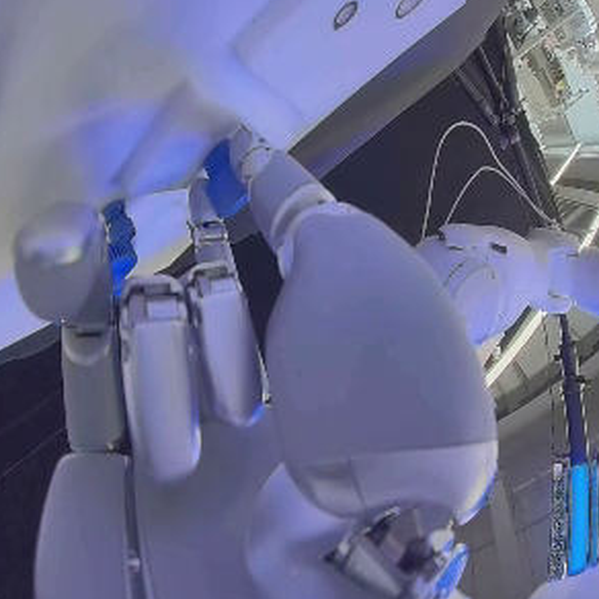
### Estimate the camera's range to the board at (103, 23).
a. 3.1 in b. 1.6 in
b

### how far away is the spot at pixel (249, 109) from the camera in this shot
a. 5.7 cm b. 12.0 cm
b

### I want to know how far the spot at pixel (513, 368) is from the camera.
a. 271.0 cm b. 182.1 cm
a

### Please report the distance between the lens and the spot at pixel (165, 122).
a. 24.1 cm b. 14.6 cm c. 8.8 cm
c

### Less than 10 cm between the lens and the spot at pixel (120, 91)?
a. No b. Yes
b

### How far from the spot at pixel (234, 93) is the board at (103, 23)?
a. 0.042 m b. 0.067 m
b

